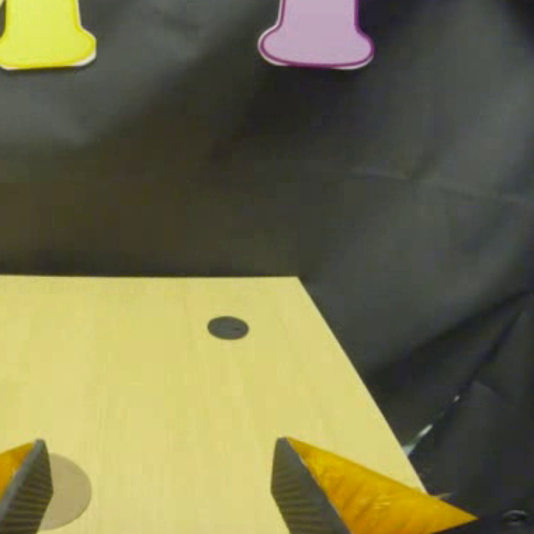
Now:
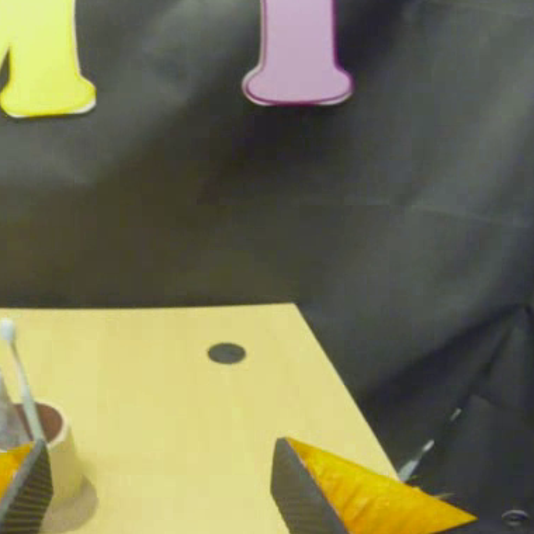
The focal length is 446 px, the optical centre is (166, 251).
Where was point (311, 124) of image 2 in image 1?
[326, 90]
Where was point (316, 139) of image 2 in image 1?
[330, 106]
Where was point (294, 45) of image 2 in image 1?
[314, 6]
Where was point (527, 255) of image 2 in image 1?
out of view
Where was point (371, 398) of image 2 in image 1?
[378, 376]
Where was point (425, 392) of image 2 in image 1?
[428, 375]
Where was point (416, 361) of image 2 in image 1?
[423, 343]
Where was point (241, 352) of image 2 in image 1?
[243, 326]
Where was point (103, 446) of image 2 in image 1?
[99, 421]
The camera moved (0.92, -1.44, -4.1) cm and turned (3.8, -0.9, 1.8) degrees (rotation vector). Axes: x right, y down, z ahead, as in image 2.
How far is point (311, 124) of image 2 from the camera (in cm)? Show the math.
Match in image 1: (326, 90)
Lens distortion: too large to triangulate
Depth: about 58.5 cm
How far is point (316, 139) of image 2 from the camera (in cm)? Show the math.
Match in image 1: (330, 106)
Lens distortion: too large to triangulate
Depth: about 59.6 cm
